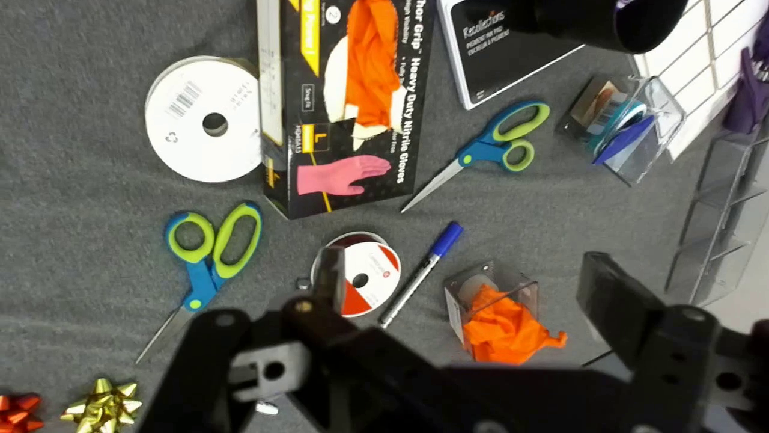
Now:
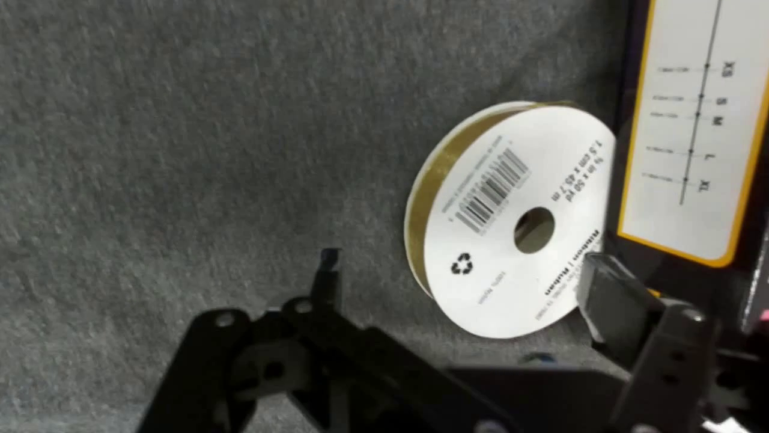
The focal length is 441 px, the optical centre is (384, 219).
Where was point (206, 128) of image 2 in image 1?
[20, 50]
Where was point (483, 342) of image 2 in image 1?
[203, 186]
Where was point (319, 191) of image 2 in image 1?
[91, 90]
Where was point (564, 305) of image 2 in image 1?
[243, 168]
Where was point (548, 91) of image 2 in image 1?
[228, 52]
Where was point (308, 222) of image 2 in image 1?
[86, 107]
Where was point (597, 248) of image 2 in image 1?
[258, 139]
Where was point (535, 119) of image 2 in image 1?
[205, 66]
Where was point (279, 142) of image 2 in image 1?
[64, 62]
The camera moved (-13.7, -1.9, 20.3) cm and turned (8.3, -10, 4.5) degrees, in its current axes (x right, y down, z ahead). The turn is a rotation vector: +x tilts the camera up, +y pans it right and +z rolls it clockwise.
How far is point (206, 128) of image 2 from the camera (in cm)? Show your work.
Match in image 1: (20, 50)
Lens distortion: small
Without the rotation = (20, 50) rotated by (-8.3, 10, -4.5) degrees = (136, 156)
Parallax in x = 136 - 206 = -70 px
Pixels from centre = 136 - 384 = -248 px
Depth = (focal length * move right - pixels from centre * move ahead) / parallax = (441 * (-13.7) - (-248) * 20.3) / (-70) = (-6041.7 - (-5034.4)) / (-70) = -1007.3 / (-70) = 14.4 cm
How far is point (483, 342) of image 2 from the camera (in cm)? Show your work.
Match in image 1: (203, 186)
Lens distortion: small
Without the rotation = (203, 186) rotated by (-8.3, 10, -4.5) degrees = (288, 261)
Parallax in x = 288 - 483 = -195 px
Pixels from centre = 288 - 384 = -96 px
Depth = (focal length * move right - pixels from centre * move ahead) / parallax = (441 * (-13.7) - (-96) * 20.3) / (-195) = (-6041.7 - (-1948.8)) / (-195) = -4092.9 / (-195) = 21.0 cm
